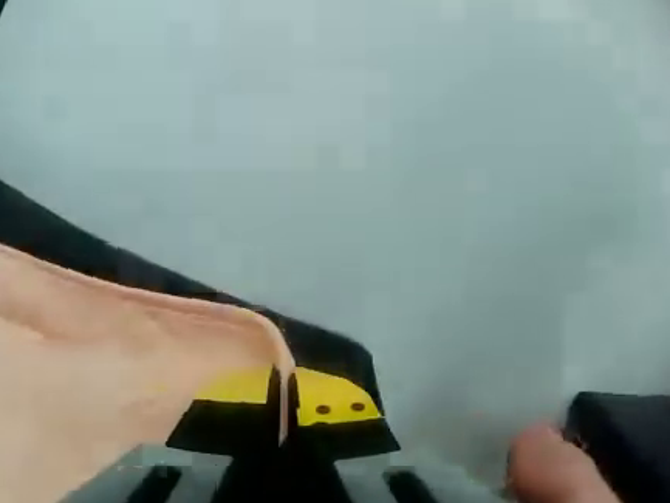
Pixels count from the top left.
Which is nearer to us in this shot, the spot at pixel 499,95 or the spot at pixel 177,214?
spot at pixel 499,95

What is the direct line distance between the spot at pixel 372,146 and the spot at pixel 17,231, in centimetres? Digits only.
63.5

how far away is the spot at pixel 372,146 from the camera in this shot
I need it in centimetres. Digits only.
48.0

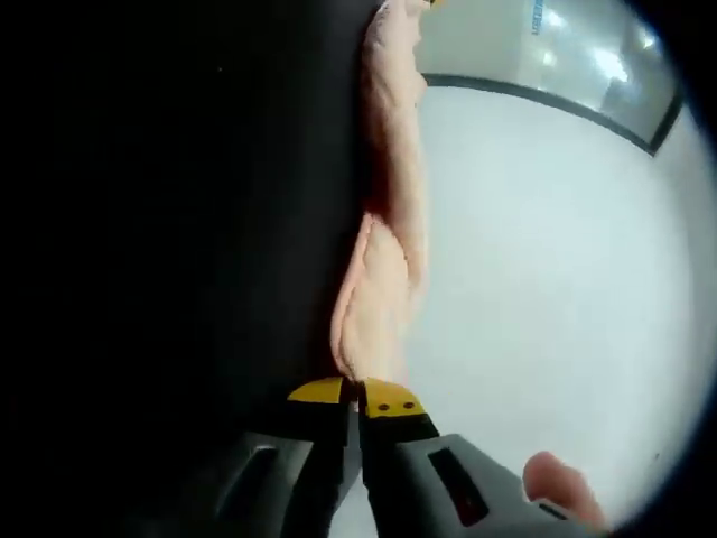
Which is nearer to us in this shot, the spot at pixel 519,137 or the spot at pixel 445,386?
spot at pixel 445,386

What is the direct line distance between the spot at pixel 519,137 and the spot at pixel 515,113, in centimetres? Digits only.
15.5

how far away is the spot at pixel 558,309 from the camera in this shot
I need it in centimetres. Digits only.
44.7

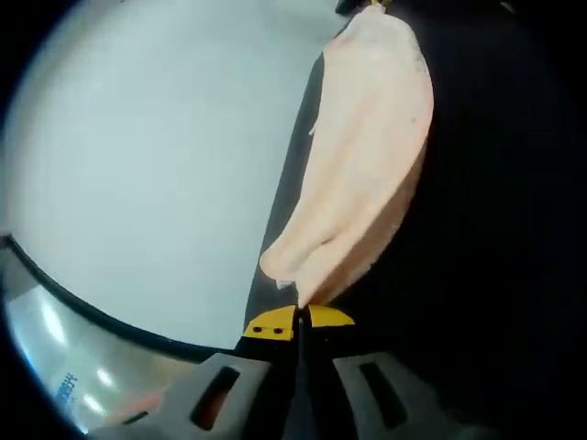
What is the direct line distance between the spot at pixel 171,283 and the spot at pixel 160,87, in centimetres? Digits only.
66.7

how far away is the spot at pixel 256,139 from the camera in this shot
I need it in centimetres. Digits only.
58.4

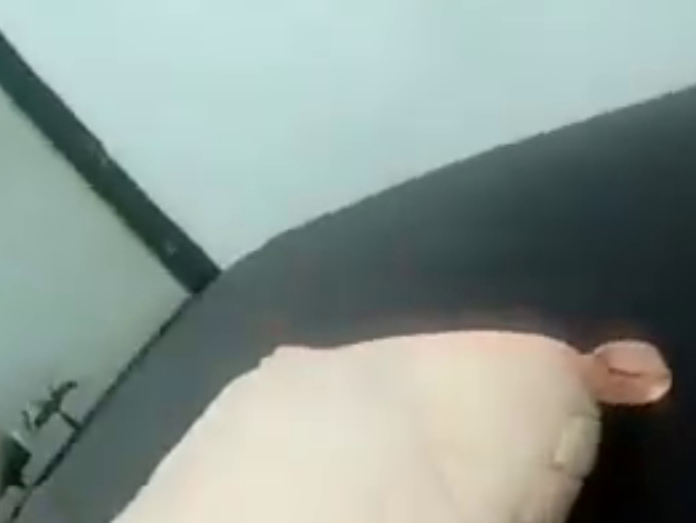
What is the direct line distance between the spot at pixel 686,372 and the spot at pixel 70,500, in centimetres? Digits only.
53.3

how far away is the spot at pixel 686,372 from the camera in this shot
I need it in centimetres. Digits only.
15.0

